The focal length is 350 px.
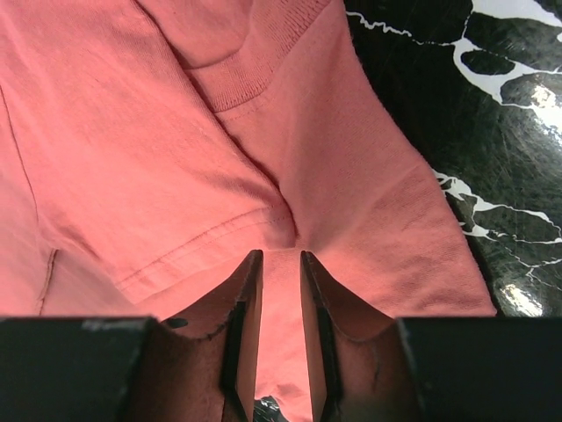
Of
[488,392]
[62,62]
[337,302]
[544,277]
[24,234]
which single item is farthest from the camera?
[24,234]

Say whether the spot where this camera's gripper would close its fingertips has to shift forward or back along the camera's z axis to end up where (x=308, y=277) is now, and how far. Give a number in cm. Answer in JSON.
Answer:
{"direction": "back", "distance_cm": 2.7}

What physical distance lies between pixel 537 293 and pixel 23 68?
0.878 ft

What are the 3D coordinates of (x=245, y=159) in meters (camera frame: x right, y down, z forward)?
(-0.018, -0.025, 0.155)

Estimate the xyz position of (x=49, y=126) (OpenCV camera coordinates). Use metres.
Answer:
(-0.136, -0.051, 0.197)

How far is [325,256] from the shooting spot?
6.63 inches

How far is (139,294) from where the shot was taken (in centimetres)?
26.9

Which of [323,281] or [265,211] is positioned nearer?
[323,281]

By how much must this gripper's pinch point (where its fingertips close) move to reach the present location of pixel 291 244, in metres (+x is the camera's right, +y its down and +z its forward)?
(0.005, -0.004, 0.022)

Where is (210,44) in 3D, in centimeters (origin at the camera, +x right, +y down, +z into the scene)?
(-2.8, -6.5, 13.0)

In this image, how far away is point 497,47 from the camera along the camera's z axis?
0.325 ft

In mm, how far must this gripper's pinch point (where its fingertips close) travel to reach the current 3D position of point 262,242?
31

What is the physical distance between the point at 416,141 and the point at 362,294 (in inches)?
3.30

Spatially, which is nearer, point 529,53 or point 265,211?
point 529,53

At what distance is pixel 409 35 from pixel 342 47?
2.1cm

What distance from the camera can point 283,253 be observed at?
0.18 m

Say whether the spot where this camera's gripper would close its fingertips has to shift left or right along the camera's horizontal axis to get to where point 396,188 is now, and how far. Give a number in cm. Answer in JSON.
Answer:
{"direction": "right", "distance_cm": 4.5}

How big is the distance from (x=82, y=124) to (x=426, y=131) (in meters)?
0.17

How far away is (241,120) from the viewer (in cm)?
14.5

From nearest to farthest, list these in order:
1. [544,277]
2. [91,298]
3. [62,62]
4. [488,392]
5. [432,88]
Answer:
[488,392], [432,88], [544,277], [62,62], [91,298]

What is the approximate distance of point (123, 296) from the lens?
0.30 meters

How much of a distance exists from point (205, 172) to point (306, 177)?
0.05 metres

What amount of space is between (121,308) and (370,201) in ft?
0.90

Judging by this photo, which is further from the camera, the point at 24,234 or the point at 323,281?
the point at 24,234

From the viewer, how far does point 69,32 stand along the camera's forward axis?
150 mm

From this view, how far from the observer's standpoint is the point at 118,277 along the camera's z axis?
271 mm

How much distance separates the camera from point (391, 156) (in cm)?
12.6
